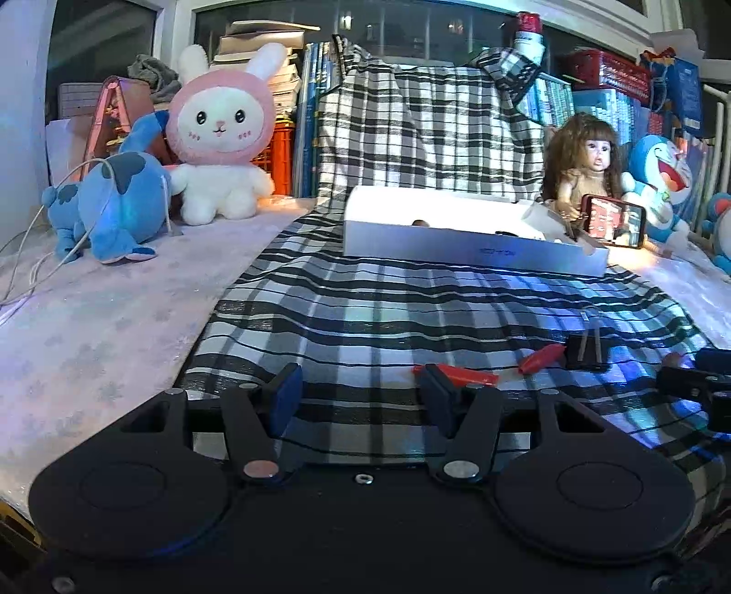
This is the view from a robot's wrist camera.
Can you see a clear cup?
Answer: no
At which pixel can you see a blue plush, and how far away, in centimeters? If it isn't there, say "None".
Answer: (110, 206), 30.4 centimeters
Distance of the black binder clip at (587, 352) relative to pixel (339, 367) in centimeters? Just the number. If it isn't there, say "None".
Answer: 15.5
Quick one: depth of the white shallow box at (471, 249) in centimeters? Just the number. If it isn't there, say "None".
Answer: 31.6
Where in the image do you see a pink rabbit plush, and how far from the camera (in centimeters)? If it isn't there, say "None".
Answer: (219, 137), 40.7 centimeters
